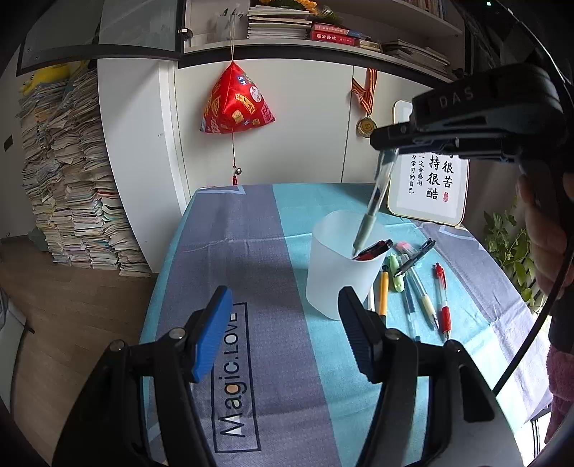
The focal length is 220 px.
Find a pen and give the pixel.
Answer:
(371, 204)

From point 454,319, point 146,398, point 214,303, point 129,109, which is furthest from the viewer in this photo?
point 129,109

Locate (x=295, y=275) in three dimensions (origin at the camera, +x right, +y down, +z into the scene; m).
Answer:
(0.008, 0.052, 0.276)

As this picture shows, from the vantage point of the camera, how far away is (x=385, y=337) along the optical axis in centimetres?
7.3

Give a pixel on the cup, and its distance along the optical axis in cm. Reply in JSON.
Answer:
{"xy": [341, 274], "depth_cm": 18.2}

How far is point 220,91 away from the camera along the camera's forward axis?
1.360 feet

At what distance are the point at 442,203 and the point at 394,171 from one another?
127 millimetres

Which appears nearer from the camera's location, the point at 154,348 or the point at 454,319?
the point at 154,348

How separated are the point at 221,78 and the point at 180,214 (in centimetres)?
44.2

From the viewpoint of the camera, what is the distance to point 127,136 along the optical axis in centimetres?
47.4

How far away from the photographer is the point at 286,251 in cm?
31.0

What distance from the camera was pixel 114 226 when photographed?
0.743 meters

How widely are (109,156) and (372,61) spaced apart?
0.876 m

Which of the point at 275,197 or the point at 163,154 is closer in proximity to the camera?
the point at 275,197

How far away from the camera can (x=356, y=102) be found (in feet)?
1.834

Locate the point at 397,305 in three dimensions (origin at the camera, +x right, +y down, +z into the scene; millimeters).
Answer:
(134, 87, 237)

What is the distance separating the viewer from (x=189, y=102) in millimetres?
504

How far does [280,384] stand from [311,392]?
0.029 meters

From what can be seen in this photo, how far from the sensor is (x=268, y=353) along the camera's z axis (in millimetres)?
191
